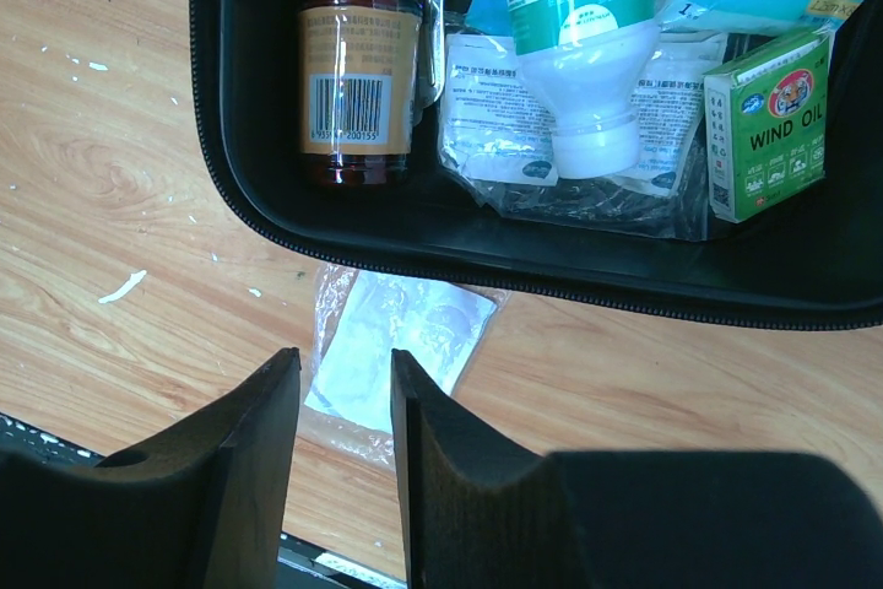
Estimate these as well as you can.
The brown bottle near x=359, y=33 is how far from the camera? Roughly is fine. Use a full sentence.
Answer: The z-distance from the camera to the brown bottle near x=359, y=33 is 17 centimetres.
farther from camera: the white bottle near x=588, y=43 or the plastic bag near x=382, y=312? Use a full sentence.
Answer: Given the white bottle near x=588, y=43 and the plastic bag near x=382, y=312, the farther one from the lens is the plastic bag.
Depth estimate for the green box, please. Roughly is fine. Use a full sentence.
Answer: Along the camera's viewing axis, the green box is 17 centimetres out.
